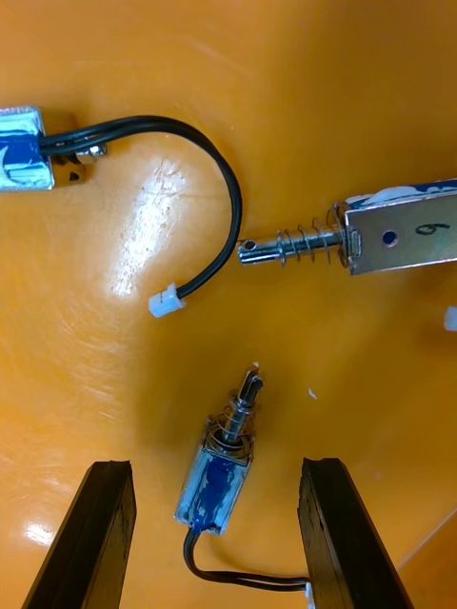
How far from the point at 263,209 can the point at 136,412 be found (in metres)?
0.070

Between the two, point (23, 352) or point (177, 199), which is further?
point (23, 352)

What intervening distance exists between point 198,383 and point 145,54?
82mm

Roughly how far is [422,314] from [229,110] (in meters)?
0.067

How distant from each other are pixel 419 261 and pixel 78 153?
71mm

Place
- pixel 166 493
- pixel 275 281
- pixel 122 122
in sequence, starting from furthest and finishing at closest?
pixel 166 493 → pixel 275 281 → pixel 122 122

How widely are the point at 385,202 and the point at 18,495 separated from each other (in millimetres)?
148

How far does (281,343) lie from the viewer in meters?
0.100

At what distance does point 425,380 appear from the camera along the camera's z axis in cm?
9.8

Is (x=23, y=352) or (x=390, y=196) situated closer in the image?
(x=390, y=196)

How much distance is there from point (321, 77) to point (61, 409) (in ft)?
0.373

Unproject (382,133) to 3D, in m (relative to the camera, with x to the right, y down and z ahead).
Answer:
(0.035, -0.035, 0.080)

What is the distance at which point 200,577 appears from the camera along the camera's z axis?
0.416 ft

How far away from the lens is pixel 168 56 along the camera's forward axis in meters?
0.079

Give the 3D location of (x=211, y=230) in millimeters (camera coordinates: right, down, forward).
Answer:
(-2, -16, 91)

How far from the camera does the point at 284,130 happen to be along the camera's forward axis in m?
0.082

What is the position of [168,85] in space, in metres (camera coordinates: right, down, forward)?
(-0.011, -0.046, 0.081)

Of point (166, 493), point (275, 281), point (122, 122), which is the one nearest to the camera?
point (122, 122)

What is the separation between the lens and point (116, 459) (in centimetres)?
12.0

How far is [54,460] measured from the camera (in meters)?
0.123

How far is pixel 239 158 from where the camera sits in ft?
0.278

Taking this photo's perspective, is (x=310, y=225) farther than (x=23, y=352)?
No

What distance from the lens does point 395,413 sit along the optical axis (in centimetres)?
10.3
